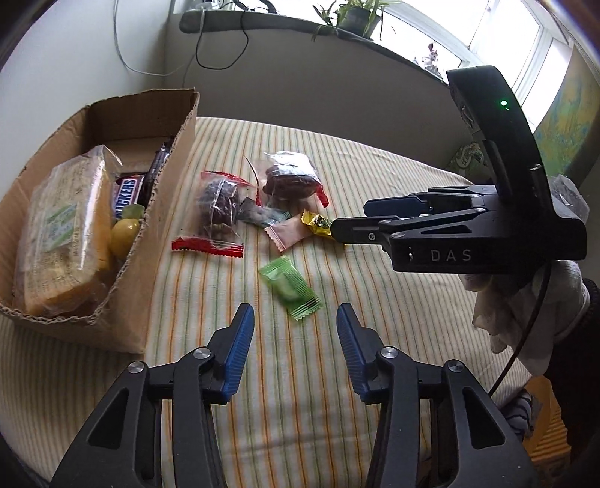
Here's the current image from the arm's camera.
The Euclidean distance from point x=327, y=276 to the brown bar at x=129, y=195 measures 17 cm.
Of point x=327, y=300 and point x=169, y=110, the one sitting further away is point x=169, y=110.
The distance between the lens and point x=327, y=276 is 17 cm.
